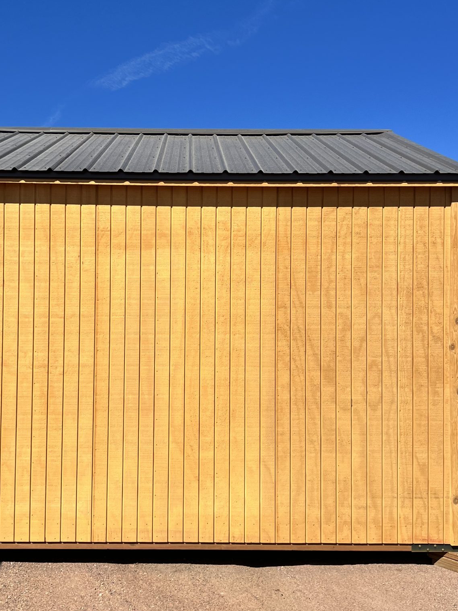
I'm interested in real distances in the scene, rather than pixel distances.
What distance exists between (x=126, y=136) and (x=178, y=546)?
4.55 m

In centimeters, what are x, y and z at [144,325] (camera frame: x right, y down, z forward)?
(-71, 16, 425)

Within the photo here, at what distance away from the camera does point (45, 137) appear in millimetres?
5874

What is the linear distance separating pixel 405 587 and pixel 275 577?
38.8 inches

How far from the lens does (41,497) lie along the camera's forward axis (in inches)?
163

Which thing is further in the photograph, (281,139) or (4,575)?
(281,139)

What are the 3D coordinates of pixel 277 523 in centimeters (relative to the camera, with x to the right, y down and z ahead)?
(39, 178, 428)

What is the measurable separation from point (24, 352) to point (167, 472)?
5.04 feet

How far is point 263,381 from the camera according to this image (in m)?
4.32

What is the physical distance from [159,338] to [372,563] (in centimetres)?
262

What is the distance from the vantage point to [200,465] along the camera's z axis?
4.25 metres

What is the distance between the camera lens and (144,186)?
168 inches

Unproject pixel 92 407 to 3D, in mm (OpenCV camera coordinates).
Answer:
(-1127, 835, 4200)

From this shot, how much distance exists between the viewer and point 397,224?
4411mm

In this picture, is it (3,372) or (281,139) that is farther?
(281,139)

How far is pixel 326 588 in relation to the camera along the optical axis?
13.2ft

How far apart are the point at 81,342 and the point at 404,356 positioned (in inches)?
106

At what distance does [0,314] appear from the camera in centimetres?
417

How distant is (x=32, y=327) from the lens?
4195 mm

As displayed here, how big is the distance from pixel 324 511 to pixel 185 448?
125 cm
